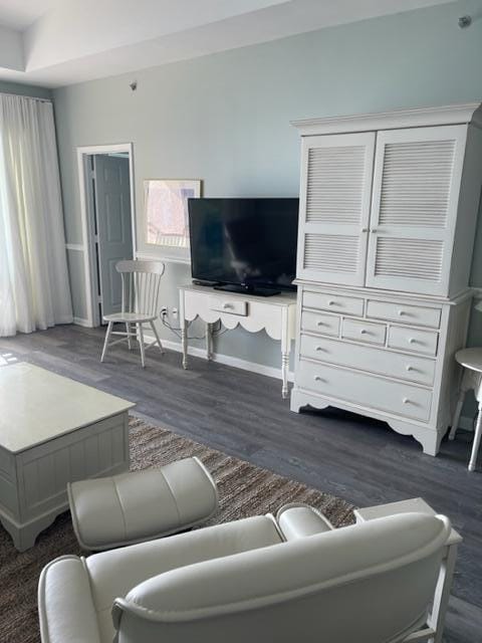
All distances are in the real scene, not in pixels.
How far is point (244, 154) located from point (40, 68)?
235 centimetres

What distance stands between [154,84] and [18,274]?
2.56 metres

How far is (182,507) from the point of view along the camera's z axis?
6.56 ft

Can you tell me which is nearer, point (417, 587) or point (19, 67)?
point (417, 587)

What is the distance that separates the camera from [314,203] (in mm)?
3207

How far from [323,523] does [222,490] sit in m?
1.09

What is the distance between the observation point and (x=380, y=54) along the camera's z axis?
332 cm

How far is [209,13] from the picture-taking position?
133 inches

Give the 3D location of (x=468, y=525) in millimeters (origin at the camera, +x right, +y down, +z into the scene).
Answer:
(1104, 992, 2375)

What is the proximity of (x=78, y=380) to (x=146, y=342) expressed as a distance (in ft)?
4.09

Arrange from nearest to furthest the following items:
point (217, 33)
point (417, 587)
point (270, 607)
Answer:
1. point (270, 607)
2. point (417, 587)
3. point (217, 33)

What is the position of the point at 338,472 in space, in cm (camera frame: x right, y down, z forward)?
(57, 87, 283)

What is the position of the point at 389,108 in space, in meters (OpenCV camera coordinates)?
(1.02, -1.47, 3.36)

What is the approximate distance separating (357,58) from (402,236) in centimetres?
143

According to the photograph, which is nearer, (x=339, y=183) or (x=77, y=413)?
(x=77, y=413)

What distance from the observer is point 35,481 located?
214 cm

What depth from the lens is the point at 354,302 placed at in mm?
3170

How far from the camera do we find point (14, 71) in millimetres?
4930

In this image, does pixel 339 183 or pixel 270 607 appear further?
pixel 339 183

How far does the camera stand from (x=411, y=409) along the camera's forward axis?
3074 mm

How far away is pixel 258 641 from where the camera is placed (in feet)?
3.01

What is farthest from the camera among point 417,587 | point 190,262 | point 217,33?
point 190,262

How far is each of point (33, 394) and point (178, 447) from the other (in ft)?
3.05
